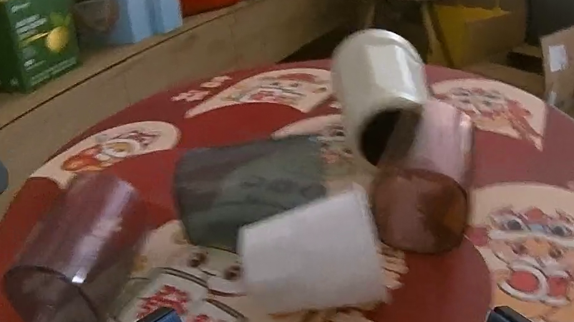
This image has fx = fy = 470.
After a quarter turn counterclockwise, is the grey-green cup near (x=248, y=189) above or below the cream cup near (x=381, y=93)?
below

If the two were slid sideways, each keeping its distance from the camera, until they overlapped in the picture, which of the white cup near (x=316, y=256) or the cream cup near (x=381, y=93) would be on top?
the white cup

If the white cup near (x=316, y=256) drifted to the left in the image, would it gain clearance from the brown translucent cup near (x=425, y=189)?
yes

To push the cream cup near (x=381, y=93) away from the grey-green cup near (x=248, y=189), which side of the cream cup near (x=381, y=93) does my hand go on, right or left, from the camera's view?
left

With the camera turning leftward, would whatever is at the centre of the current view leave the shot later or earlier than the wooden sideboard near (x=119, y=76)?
earlier

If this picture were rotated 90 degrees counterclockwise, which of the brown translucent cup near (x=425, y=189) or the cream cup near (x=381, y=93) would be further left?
the cream cup

